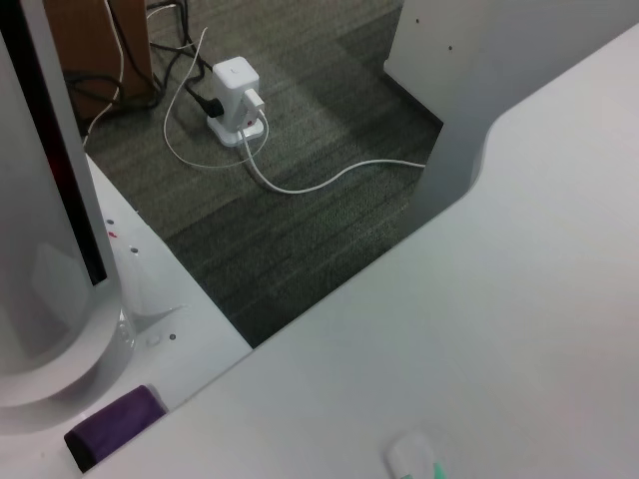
[request] The surface at (60,418) or the surface at (104,462): which one is farther away from the camera? Reply in plain English.
[reply] I think the surface at (60,418).
[request] The surface at (318,171) or the surface at (95,345): which one is farther away from the camera? Reply in plain English.
[reply] I think the surface at (318,171).
[request] The surface at (219,361) or the surface at (519,351): which one is farther away from the camera? Reply in plain English.
[reply] I think the surface at (219,361).
[request] Next, the distance between the surface at (20,292) and the surface at (95,345). Reply in plain English.
[reply] Roughly 149 mm in a straight line.
[request] Does the surface at (20,292) sit beyond the 200 mm mark from the camera? Yes or no?
[reply] Yes.
[request] I need the actual distance from the surface at (104,462) to the surface at (219,361), not the on-screen one. Reply in plain English.
[reply] Looks like 569 mm.
